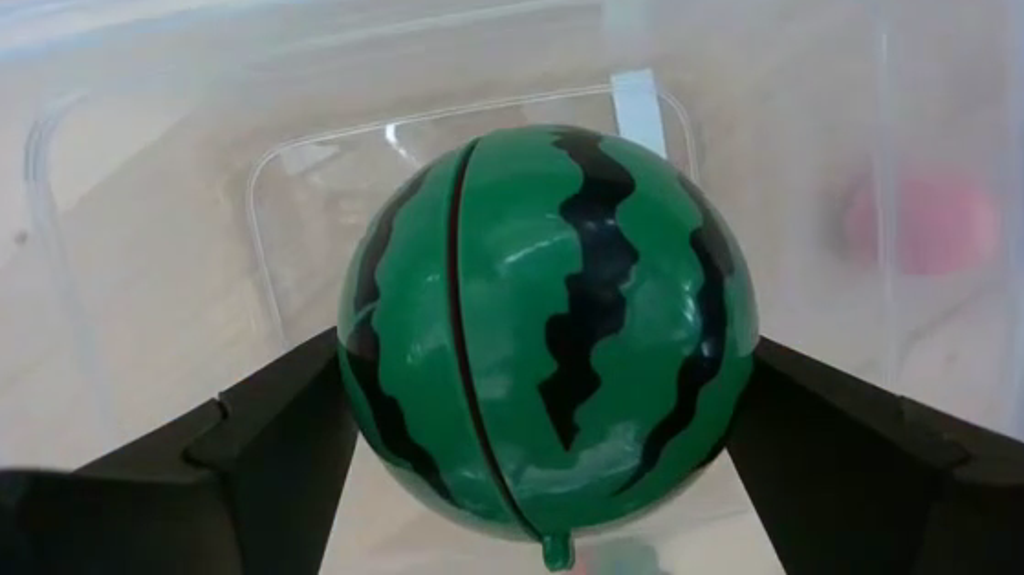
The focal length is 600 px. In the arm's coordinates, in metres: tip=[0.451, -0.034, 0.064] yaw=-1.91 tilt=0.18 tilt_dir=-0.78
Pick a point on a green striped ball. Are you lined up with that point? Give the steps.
Green striped ball: pixel (548, 337)
Where the gripper would land: (543, 355)
Error right in the image ≈ -0.005 m
Error up in the image ≈ 0.015 m
Image right, in the arm's axes = (cos(yaw), sin(yaw)) = (cos(-1.91), sin(-1.91)) = (-0.333, -0.943)
Image up, in the arm's axes = (-sin(yaw), cos(yaw)) = (0.943, -0.333)
Move = error right · image right + error up · image up = -0.005 · (-0.333, -0.943) + 0.015 · (0.943, -0.333) = (0.016, 0.000) m
Goal = tip + move = (0.451, -0.034) + (0.016, 0.000) = (0.467, -0.034) m
Distance to move = √(0.016² + 0.000²) = 0.016 m
Lined up (within 0.02 m)? 0.016 < 0.02, so yes
